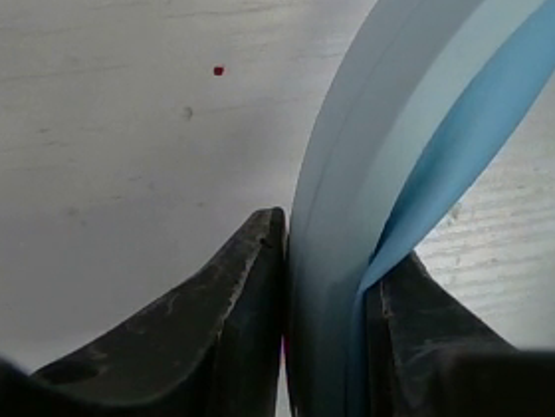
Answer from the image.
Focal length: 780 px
Taking depth into account, what's the distance between pixel [292, 255] and pixel [250, 382]? A rough figure will do. Tell me briefly. Measured point to point, pixel [292, 255] and pixel [250, 382] are 3 cm apart.
Taking depth into account, what's the distance between pixel [96, 62] and pixel [149, 231]? A rough figure will do. Tell me briefly. Measured point to point, pixel [96, 62] and pixel [149, 231] are 4 cm apart.
Taking depth into account, what's the distance between pixel [84, 257] and pixel [536, 217]? A rough figure will do. Tell me briefly. Measured point to point, pixel [84, 257] and pixel [536, 217] are 11 cm apart.
Please identify which of pixel [292, 255] and pixel [84, 257] is nearest the camera. Tell me briefly. Comparing pixel [292, 255] and pixel [84, 257], the smaller distance from the camera belongs to pixel [292, 255].
Is pixel [40, 203] farther from the camera than pixel [250, 382]? yes
How far off is pixel [536, 217] from whoever took this picture? A rough figure will do. Tell me briefly. Pixel [536, 217] is at a depth of 20 cm.
